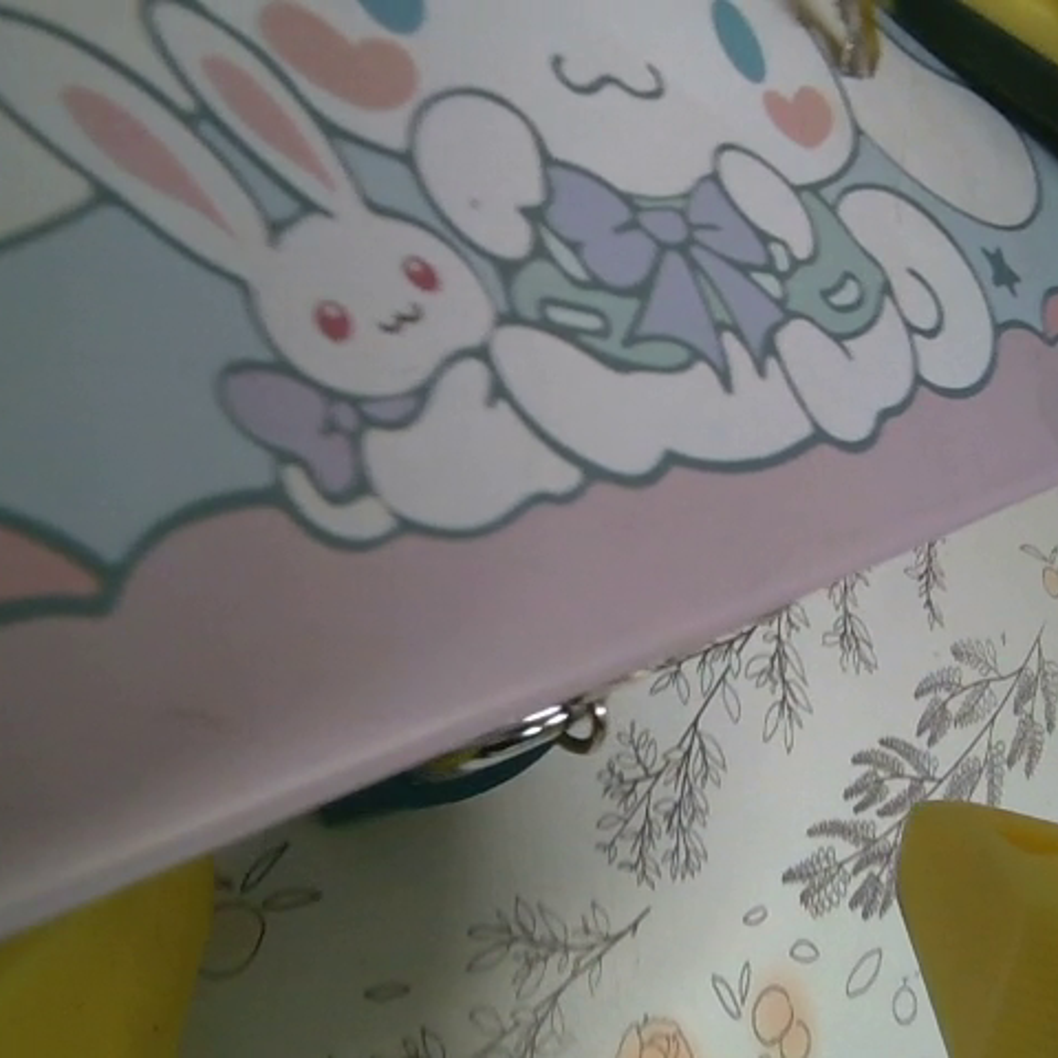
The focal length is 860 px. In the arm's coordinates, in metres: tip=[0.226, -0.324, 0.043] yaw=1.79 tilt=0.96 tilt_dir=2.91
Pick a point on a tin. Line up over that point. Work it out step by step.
Tin: pixel (488, 287)
Spot straight below the gripper: (443, 850)
Error right in the image: about -0.031 m (measured in the arm's xy plane; from this camera angle, the point appears right of the landing spot)
Error up in the image: about 0.035 m
Image right, in the arm's axes = (cos(yaw), sin(yaw)) = (cos(1.79), sin(1.79)) = (-0.217, 0.976)
Image up, in the arm's axes = (-sin(yaw), cos(yaw)) = (-0.976, -0.217)
Move = error right * image right + error up * image up = -0.031 * (-0.217, 0.976) + 0.035 * (-0.976, -0.217) = (-0.027, -0.038) m
New position = tip + move = (0.226, -0.324) + (-0.027, -0.038) = (0.199, -0.362) m
Distance to move = sqrt((-0.027)^2 + (-0.038)^2) = 0.047 m
Lined up before the move (within 0.02 m)? 0.047 >= 0.02, so no
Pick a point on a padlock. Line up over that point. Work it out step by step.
Padlock: pixel (455, 779)
Spot straight below the gripper: (443, 850)
Error right in the image: about 0.000 m
Error up in the image: about 0.009 m
Image right, in the arm's axes = (cos(yaw), sin(yaw)) = (cos(1.79), sin(1.79)) = (-0.217, 0.976)
Image up, in the arm's axes = (-sin(yaw), cos(yaw)) = (-0.976, -0.217)
Move = error right * image right + error up * image up = 0.000 * (-0.217, 0.976) + 0.009 * (-0.976, -0.217) = (-0.009, -0.002) m
New position = tip + move = (0.226, -0.324) + (-0.009, -0.002) = (0.217, -0.326) m
Distance to move = sqrt((-0.009)^2 + (-0.002)^2) = 0.009 m
Lined up before the move (within 0.02 m)? 0.009 < 0.02, so yes
